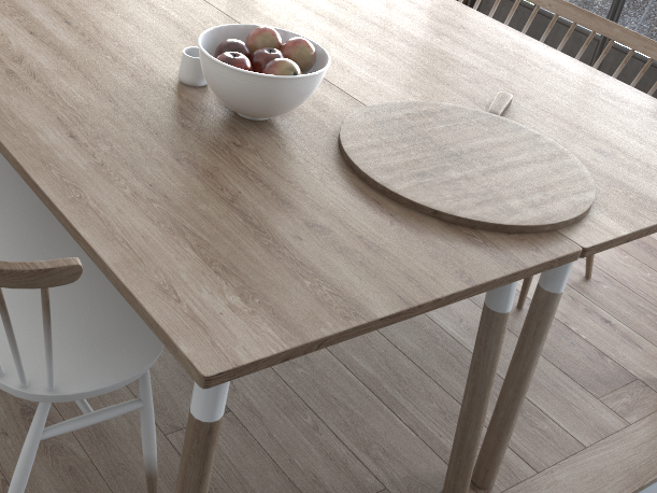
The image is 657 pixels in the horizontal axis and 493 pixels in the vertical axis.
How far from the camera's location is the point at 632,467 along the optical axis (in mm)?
2641

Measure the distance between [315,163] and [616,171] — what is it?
77 cm

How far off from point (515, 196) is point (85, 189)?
930mm

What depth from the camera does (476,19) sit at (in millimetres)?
3206

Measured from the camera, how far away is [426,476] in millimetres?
2447

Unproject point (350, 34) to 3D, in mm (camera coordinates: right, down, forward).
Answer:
(63, -638, 2861)

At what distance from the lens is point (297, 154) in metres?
2.13

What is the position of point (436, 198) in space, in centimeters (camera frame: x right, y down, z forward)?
(23, -10, 204)

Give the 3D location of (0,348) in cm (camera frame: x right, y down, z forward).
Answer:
(-65, 20, 183)

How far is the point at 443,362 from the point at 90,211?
1.40 m

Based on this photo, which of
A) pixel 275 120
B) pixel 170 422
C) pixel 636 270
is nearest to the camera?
pixel 275 120

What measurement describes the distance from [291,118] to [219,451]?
84 cm

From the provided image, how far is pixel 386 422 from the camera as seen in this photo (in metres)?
2.58

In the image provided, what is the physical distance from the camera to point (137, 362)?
1.89 m

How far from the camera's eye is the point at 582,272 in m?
3.44

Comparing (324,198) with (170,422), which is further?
(170,422)

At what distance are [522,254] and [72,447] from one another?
1.15 m

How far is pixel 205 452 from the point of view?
5.45 ft

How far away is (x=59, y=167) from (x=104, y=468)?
0.77 m

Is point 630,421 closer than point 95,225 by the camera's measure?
No

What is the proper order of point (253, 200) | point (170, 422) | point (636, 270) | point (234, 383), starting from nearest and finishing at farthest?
point (253, 200)
point (170, 422)
point (234, 383)
point (636, 270)

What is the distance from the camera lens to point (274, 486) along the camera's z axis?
231 cm

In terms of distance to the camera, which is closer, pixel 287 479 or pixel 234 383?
pixel 287 479
